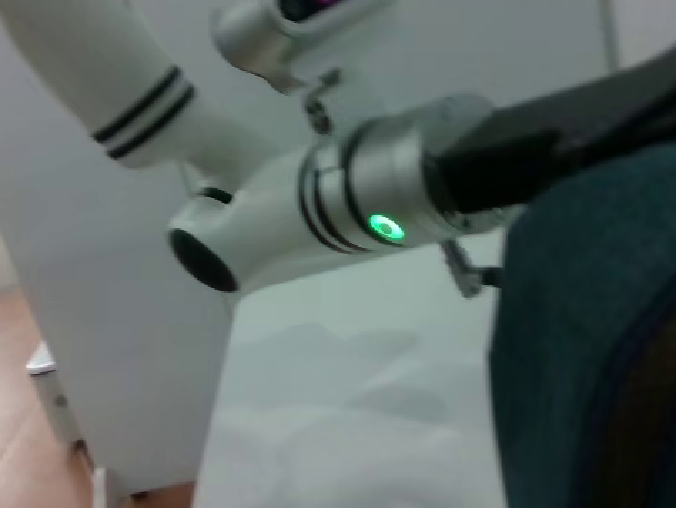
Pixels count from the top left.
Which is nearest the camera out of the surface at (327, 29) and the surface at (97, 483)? The surface at (327, 29) is nearer the lens.
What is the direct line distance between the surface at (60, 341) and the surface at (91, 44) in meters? Approximately 1.326m.
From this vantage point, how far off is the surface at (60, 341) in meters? Close to 1.651m.
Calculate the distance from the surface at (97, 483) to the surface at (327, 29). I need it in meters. About 1.587m, straight-line.
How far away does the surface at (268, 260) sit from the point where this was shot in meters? It's roughly 0.436m from the lens.
